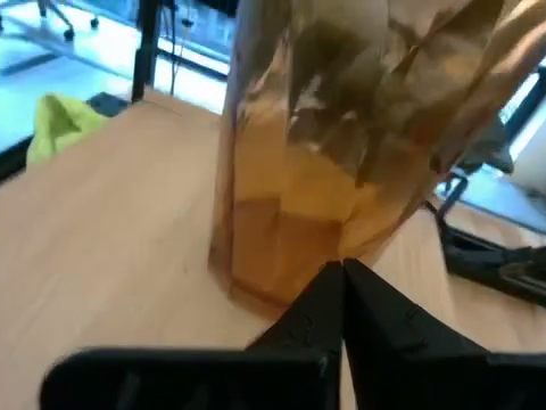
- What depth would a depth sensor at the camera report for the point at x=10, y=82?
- About 182.3 centimetres
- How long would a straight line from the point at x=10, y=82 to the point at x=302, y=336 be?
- About 222.9 centimetres
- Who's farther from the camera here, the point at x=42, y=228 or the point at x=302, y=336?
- The point at x=42, y=228
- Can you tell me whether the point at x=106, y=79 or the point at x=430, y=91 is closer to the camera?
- The point at x=430, y=91
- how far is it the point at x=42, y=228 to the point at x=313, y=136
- About 9.8 centimetres
